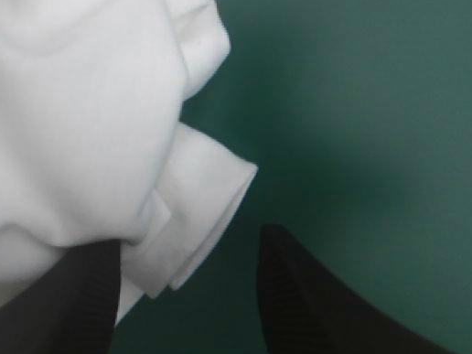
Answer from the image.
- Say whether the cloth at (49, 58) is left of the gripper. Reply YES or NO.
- YES
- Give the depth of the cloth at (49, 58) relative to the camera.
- 10.1 centimeters
